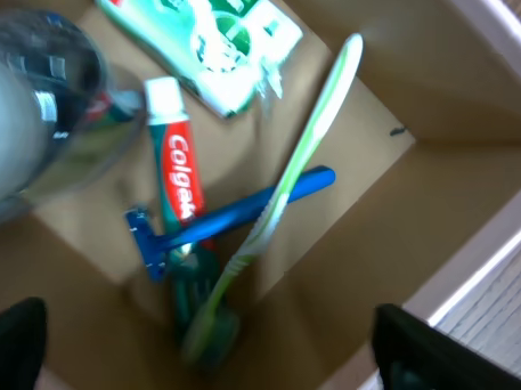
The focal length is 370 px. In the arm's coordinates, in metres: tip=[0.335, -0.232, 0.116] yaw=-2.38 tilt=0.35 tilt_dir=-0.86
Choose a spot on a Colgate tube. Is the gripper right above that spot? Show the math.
Colgate tube: pixel (174, 163)
Going straight down, the gripper lands at: (207, 232)
Error right in the picture: about -0.016 m
Error up in the picture: about 0.035 m
Picture right, in the arm's axes = (cos(yaw), sin(yaw)) = (cos(-2.38), sin(-2.38)) = (-0.724, -0.690)
Picture up, in the arm's axes = (-sin(yaw), cos(yaw)) = (0.690, -0.724)
Move = error right * picture right + error up * picture up = -0.016 * (-0.724, -0.690) + 0.035 * (0.690, -0.724) = (0.036, -0.014) m
New position = tip + move = (0.335, -0.232) + (0.036, -0.014) = (0.371, -0.246) m
Distance to move = sqrt(0.036^2 + (-0.014)^2) = 0.039 m
Lined up (within 0.02 m)? 0.039 >= 0.02, so no
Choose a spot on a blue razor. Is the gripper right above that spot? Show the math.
Blue razor: pixel (227, 216)
Going straight down, the gripper lands at: (207, 232)
Error right in the picture: about 0.010 m
Error up in the picture: about 0.008 m
Picture right, in the arm's axes = (cos(yaw), sin(yaw)) = (cos(-2.38), sin(-2.38)) = (-0.724, -0.690)
Picture up, in the arm's axes = (-sin(yaw), cos(yaw)) = (0.690, -0.724)
Move = error right * picture right + error up * picture up = 0.010 * (-0.724, -0.690) + 0.008 * (0.690, -0.724) = (-0.002, -0.013) m
New position = tip + move = (0.335, -0.232) + (-0.002, -0.013) = (0.333, -0.245) m
Distance to move = sqrt((-0.002)^2 + (-0.013)^2) = 0.013 m
Lined up (within 0.02 m)? 0.013 < 0.02, so yes
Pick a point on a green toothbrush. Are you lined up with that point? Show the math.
Green toothbrush: pixel (296, 168)
Going straight down, the gripper lands at: (207, 232)
Error right in the picture: about 0.045 m
Error up in the picture: about 0.033 m
Picture right, in the arm's axes = (cos(yaw), sin(yaw)) = (cos(-2.38), sin(-2.38)) = (-0.724, -0.690)
Picture up, in the arm's axes = (-sin(yaw), cos(yaw)) = (0.690, -0.724)
Move = error right * picture right + error up * picture up = 0.045 * (-0.724, -0.690) + 0.033 * (0.690, -0.724) = (-0.010, -0.055) m
New position = tip + move = (0.335, -0.232) + (-0.010, -0.055) = (0.325, -0.287) m
Distance to move = sqrt((-0.010)^2 + (-0.055)^2) = 0.056 m
Lined up (within 0.02 m)? 0.056 >= 0.02, so no
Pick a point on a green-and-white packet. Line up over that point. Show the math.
Green-and-white packet: pixel (205, 31)
Going straight down, the gripper lands at: (207, 232)
Error right in the picture: about -0.001 m
Error up in the picture: about 0.098 m
Picture right, in the arm's axes = (cos(yaw), sin(yaw)) = (cos(-2.38), sin(-2.38)) = (-0.724, -0.690)
Picture up, in the arm's axes = (-sin(yaw), cos(yaw)) = (0.690, -0.724)
Move = error right * picture right + error up * picture up = -0.001 * (-0.724, -0.690) + 0.098 * (0.690, -0.724) = (0.068, -0.070) m
New position = tip + move = (0.335, -0.232) + (0.068, -0.070) = (0.403, -0.302) m
Distance to move = sqrt(0.068^2 + (-0.070)^2) = 0.098 m
Lined up before the move (within 0.02 m)? 0.098 >= 0.02, so no
